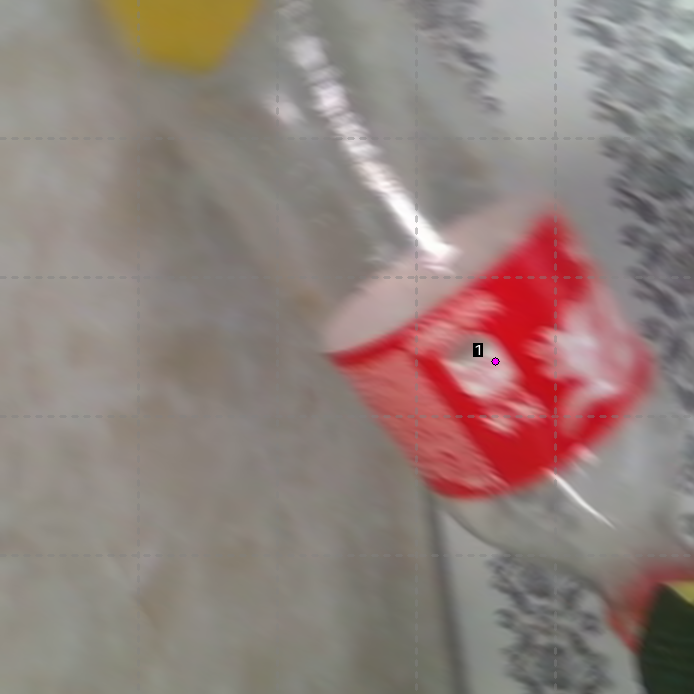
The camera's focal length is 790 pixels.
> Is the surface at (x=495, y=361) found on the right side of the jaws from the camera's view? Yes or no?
Yes
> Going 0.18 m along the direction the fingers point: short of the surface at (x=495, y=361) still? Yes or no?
No
